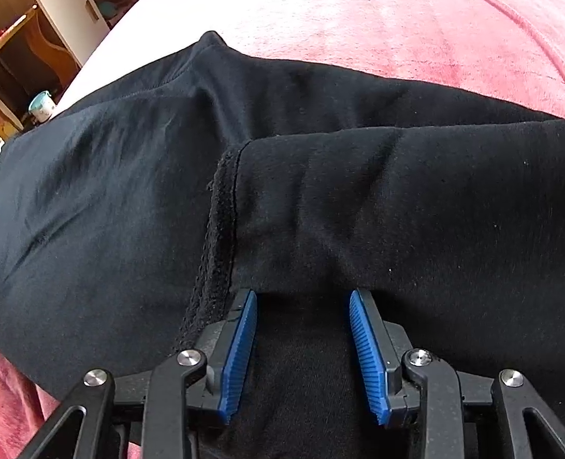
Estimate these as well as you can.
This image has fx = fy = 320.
z offset point column 242, row 90 from point column 327, row 326	49 mm
z offset point column 546, row 38 from point column 476, row 156	66 mm
z offset point column 500, row 57 from point column 295, row 139	38 mm
point column 546, row 38 → point column 476, row 156 length	214 mm
distance from camera to point column 187, row 104	173 mm
